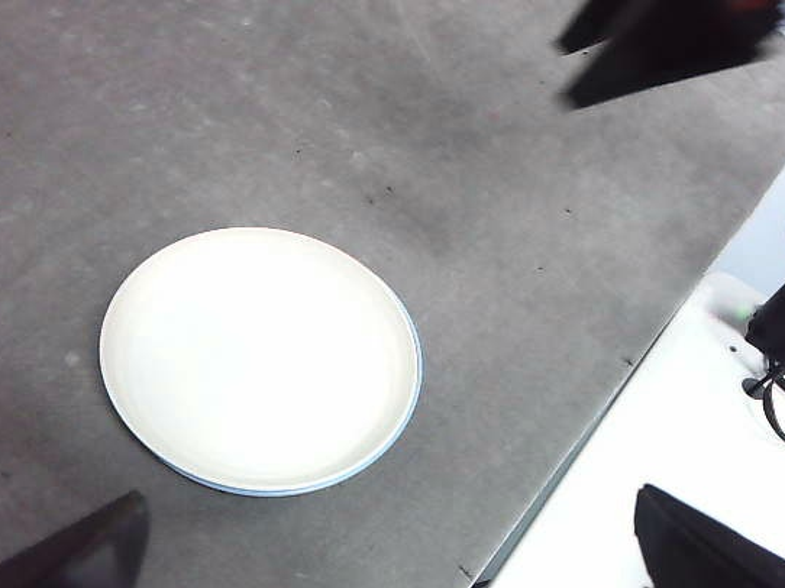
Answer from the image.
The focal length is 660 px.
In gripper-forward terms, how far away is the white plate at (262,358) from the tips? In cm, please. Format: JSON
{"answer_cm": 32.0}

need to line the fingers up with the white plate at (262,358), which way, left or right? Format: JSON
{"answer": "left"}

